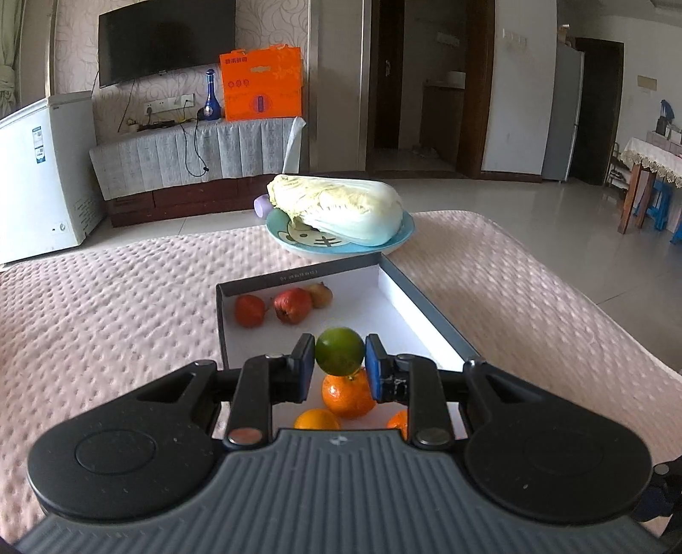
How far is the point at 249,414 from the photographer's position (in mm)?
67

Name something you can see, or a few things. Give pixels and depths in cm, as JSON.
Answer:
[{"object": "plate", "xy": [407, 232], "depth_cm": 40.9}, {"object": "crowded tray", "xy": [420, 298], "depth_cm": 27.4}, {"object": "green fruit", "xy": [340, 350], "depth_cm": 14.2}]

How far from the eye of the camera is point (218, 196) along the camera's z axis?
1.610m

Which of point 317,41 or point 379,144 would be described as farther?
point 379,144

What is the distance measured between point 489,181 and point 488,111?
642mm

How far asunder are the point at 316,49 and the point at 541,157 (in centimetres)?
223.5

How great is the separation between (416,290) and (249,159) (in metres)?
1.509

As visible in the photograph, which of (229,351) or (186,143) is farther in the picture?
(186,143)

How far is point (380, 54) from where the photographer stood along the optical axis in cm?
272.8

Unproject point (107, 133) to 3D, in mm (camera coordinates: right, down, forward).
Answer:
(-1538, -883, 1537)

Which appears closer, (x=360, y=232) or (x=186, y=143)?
(x=360, y=232)

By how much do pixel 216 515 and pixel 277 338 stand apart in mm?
247

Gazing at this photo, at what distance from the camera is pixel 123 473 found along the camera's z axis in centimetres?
4.0

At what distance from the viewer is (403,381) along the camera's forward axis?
10.0 cm

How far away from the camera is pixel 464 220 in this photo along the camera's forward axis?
0.520 meters

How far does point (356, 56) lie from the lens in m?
1.718

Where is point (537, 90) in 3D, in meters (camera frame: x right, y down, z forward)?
(1.714, -1.535, 2.063)

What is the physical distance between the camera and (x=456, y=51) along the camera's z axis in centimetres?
277.0
